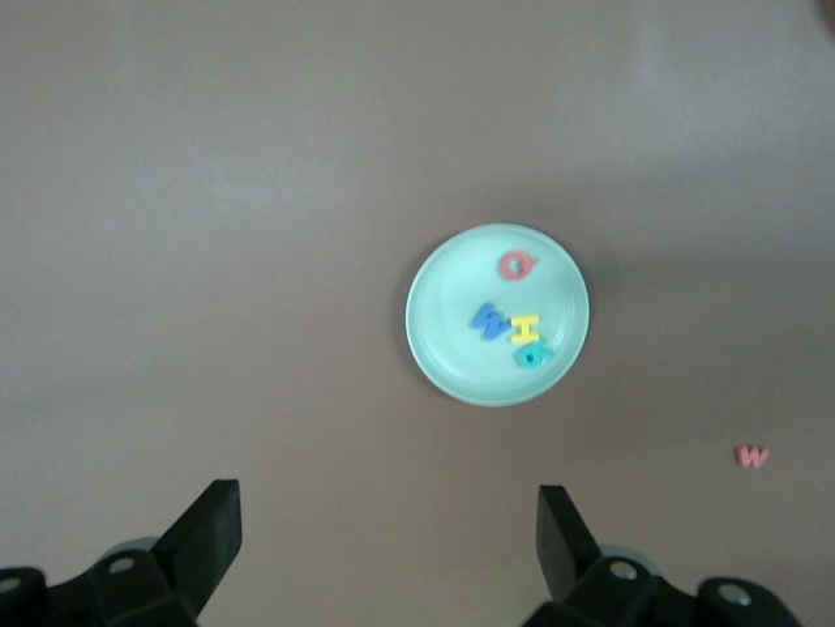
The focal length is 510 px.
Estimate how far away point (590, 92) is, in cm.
51.9
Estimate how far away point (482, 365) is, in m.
0.580
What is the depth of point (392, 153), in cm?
52.8
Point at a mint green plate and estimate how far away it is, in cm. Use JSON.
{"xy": [474, 369], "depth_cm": 58.1}
